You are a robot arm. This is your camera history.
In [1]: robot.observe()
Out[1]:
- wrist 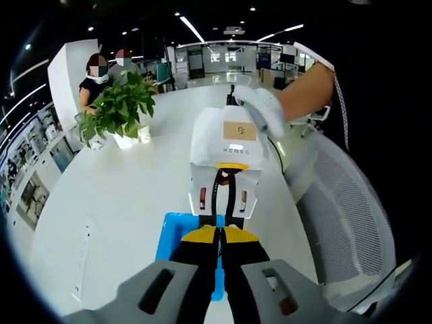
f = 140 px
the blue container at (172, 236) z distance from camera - 264 millimetres
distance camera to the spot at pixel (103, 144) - 651 millimetres
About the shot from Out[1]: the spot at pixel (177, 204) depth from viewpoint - 343 millimetres
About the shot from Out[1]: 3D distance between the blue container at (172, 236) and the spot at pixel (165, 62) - 1742 millimetres
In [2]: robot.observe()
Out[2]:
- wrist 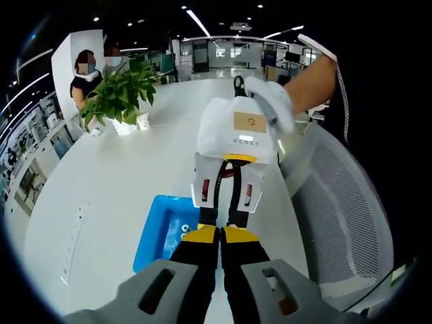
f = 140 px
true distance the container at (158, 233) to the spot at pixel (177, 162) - 220 millimetres
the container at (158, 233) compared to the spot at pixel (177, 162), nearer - The container at (158, 233)
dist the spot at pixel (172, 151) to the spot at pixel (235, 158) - 385 millimetres
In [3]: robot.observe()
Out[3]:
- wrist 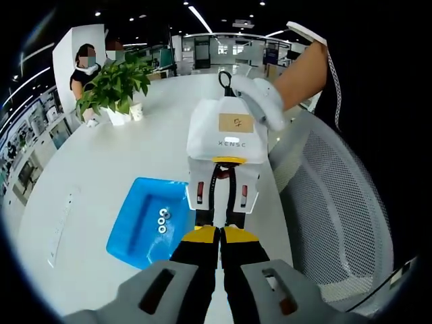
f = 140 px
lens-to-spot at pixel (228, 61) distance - 4481 millimetres
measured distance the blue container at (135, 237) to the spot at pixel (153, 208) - 73 millimetres
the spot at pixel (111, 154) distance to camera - 394 millimetres
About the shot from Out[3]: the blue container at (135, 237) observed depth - 210 millimetres
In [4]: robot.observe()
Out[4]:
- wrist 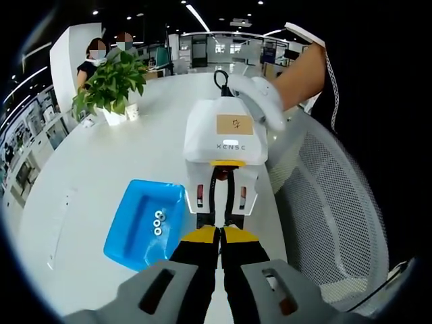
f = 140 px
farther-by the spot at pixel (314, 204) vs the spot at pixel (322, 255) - 70 millimetres
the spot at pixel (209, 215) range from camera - 156 millimetres
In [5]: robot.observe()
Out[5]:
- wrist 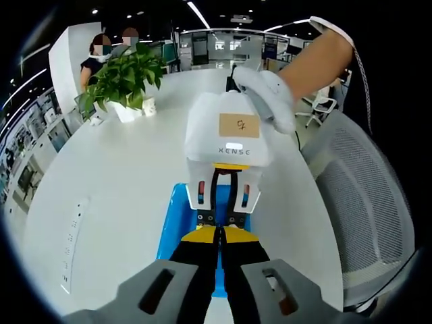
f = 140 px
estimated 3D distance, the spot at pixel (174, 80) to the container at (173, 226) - 1163 millimetres
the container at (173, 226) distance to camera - 196 millimetres
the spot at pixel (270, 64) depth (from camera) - 3782 millimetres
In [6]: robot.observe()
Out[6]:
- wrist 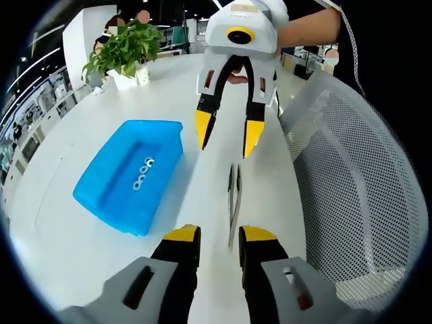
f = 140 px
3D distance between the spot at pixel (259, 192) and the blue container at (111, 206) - 217 millimetres
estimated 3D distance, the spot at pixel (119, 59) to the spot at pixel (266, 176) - 647 millimetres
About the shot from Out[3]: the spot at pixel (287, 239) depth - 212 millimetres
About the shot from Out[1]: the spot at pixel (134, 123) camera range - 476 millimetres
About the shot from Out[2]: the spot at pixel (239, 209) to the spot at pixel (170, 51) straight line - 1815 millimetres
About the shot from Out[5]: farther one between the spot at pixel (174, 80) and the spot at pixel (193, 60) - The spot at pixel (193, 60)
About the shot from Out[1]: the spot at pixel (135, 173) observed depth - 441 millimetres
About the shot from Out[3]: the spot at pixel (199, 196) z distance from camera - 161 millimetres
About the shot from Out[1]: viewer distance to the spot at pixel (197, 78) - 4865 millimetres
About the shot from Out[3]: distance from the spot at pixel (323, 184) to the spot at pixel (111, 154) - 607 millimetres
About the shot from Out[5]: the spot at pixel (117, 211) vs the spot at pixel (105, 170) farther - The spot at pixel (105, 170)
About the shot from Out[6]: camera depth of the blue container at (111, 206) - 159 millimetres
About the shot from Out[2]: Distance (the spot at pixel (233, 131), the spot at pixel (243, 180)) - 79 millimetres
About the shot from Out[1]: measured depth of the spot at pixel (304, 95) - 228 millimetres
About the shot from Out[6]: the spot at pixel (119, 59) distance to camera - 348 millimetres
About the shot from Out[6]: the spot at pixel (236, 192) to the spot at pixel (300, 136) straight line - 201 millimetres
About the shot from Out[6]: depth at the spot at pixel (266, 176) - 205 millimetres
